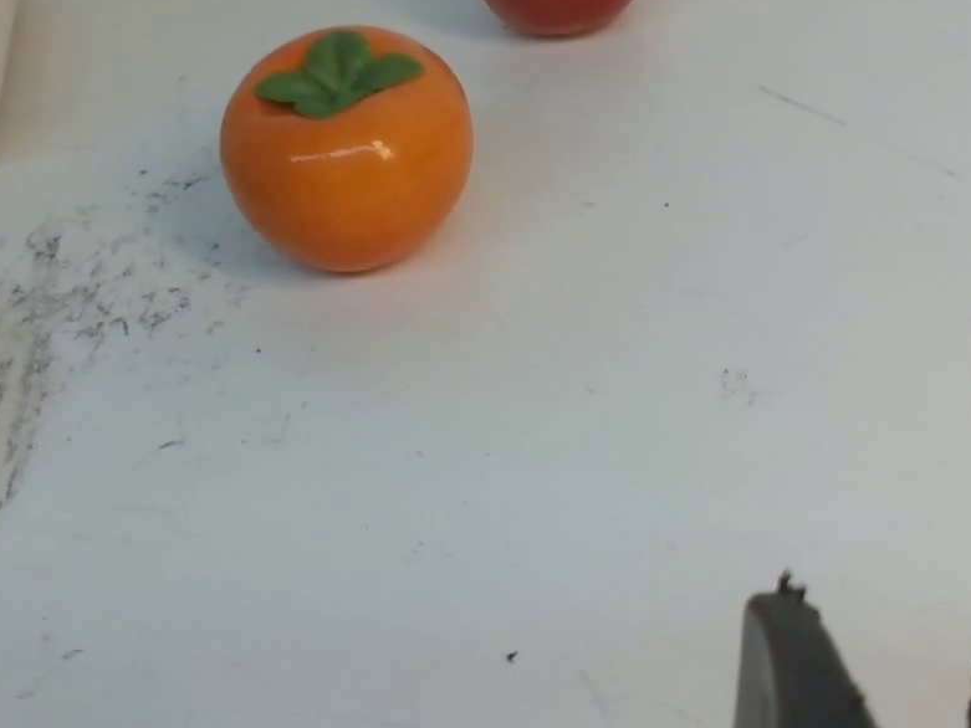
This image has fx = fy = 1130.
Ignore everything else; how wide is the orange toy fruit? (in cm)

8.2

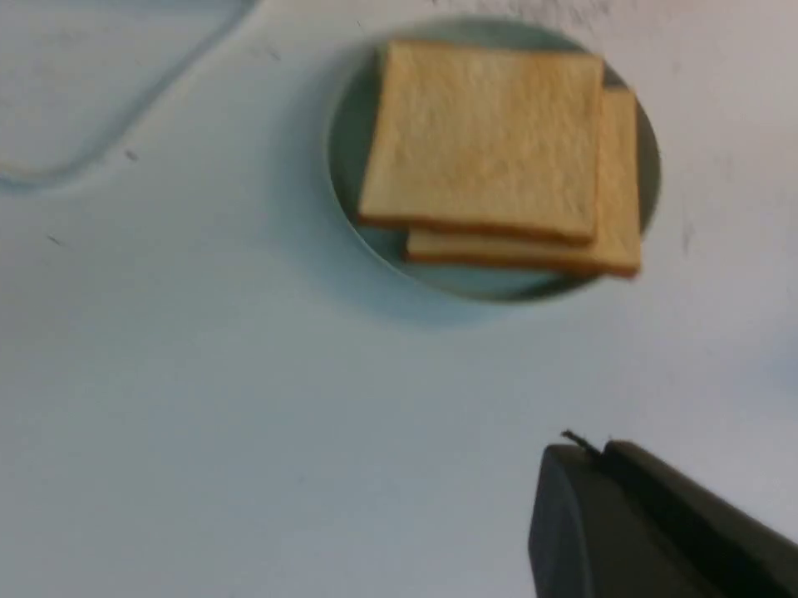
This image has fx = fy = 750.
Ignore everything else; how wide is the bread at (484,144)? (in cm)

10.8

